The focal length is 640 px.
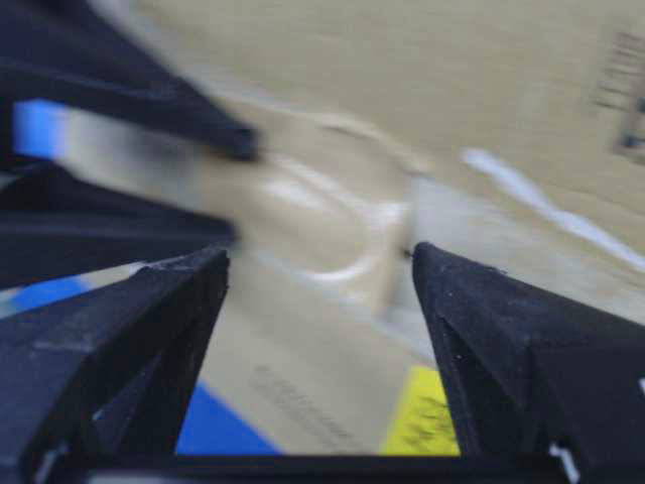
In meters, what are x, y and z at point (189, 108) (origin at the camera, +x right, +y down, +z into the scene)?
(-0.032, -0.033, 0.166)

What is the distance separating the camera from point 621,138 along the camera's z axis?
12.7 centimetres

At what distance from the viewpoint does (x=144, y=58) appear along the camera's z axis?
0.166 metres

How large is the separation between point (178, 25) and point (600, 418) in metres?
0.162

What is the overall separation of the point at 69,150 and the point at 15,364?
0.637ft

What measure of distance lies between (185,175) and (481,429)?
12.9 cm

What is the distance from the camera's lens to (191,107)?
0.546 feet

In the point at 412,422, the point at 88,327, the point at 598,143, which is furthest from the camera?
the point at 412,422

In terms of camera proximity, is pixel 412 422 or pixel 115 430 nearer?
pixel 115 430

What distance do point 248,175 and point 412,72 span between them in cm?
6.2

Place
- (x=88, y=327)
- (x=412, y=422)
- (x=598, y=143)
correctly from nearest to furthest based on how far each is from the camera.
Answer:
(x=88, y=327) → (x=598, y=143) → (x=412, y=422)

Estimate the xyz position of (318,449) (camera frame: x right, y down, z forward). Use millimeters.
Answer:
(2, 70, 211)

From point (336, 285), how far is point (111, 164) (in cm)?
10.2

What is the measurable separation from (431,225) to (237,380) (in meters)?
0.104

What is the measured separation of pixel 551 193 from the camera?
5.50 inches

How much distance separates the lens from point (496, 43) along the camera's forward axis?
5.36 inches

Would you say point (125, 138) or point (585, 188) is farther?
point (125, 138)

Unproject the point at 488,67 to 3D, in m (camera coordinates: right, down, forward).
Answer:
(0.038, -0.037, 0.139)

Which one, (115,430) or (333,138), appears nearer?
(115,430)

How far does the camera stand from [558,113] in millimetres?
133

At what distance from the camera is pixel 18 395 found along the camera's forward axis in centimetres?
6.7

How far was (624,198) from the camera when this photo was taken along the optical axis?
5.14 inches

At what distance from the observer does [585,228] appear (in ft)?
0.452
